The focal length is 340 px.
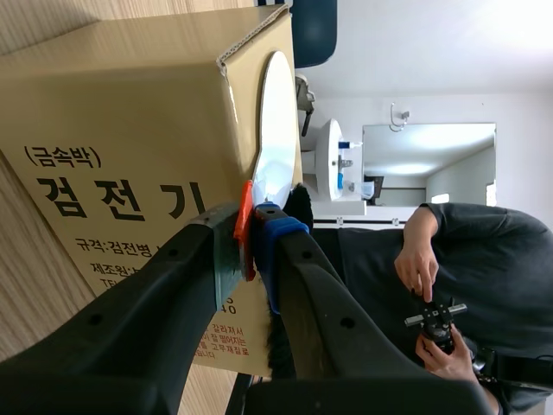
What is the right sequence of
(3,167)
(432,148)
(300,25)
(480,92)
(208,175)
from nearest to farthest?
(208,175) → (3,167) → (300,25) → (480,92) → (432,148)

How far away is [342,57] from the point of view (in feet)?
6.057

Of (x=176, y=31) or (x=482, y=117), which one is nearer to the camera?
(x=176, y=31)

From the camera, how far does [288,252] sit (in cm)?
9.0

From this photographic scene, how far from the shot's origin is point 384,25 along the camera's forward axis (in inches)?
62.20

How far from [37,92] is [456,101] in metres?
2.429

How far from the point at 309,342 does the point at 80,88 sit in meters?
0.111

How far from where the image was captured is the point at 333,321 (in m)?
0.066

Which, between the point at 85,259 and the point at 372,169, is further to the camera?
the point at 372,169

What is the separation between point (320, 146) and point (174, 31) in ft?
6.348

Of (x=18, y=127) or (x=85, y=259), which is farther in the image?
(x=85, y=259)

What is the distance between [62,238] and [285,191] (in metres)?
0.117

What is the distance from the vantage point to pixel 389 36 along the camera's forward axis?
1.653 metres

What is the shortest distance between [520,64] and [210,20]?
2208 millimetres

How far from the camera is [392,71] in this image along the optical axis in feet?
6.373

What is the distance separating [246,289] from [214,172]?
0.197 ft

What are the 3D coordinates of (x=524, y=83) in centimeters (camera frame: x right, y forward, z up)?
(143.3, 196.6, 72.2)

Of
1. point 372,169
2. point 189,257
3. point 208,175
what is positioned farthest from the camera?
point 372,169

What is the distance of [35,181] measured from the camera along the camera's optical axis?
0.491 feet

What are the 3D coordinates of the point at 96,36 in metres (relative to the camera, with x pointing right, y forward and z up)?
(-0.086, 0.154, 0.078)

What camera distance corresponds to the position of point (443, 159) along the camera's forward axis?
8.447 ft

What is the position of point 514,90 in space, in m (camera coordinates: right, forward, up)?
(1.426, 2.045, 0.708)

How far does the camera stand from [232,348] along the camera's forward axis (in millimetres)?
188
